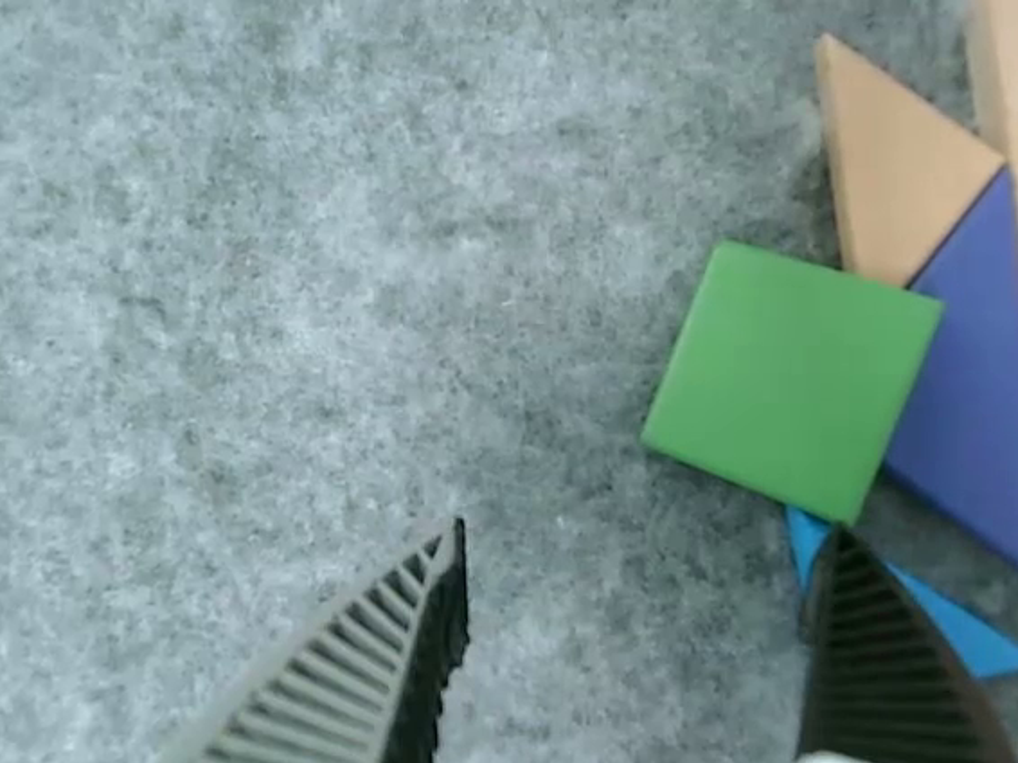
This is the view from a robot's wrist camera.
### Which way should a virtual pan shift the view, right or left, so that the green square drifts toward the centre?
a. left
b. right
b

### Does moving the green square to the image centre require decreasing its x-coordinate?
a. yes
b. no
a

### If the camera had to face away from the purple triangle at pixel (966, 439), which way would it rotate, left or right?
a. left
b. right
a

